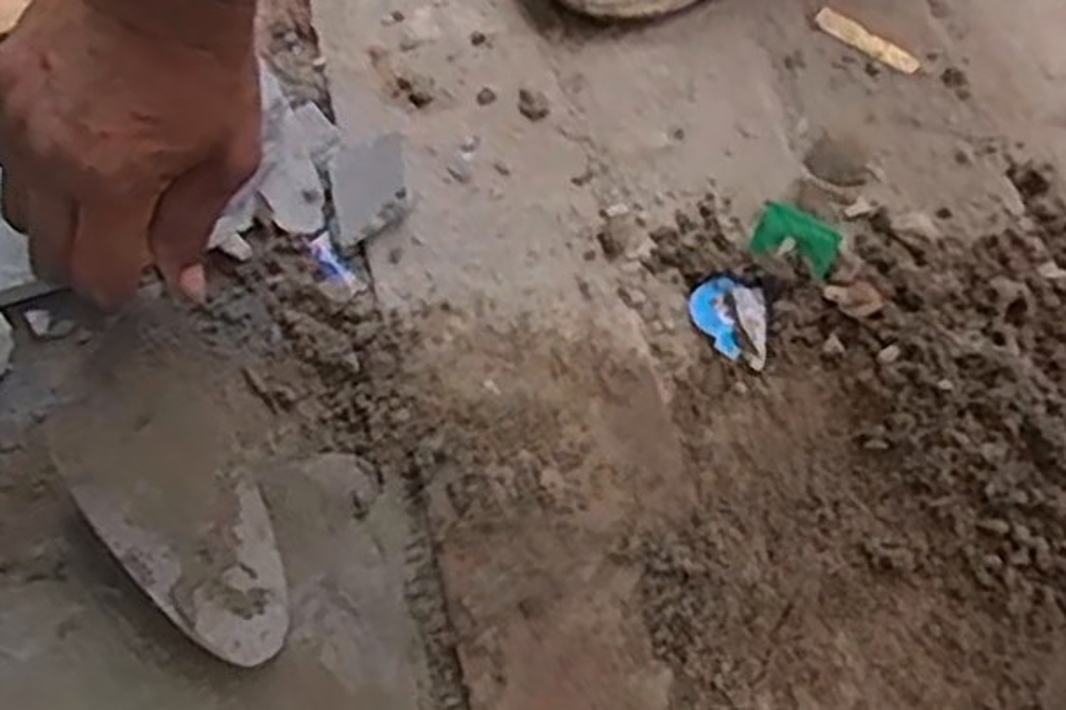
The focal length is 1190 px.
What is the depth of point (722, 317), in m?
0.569
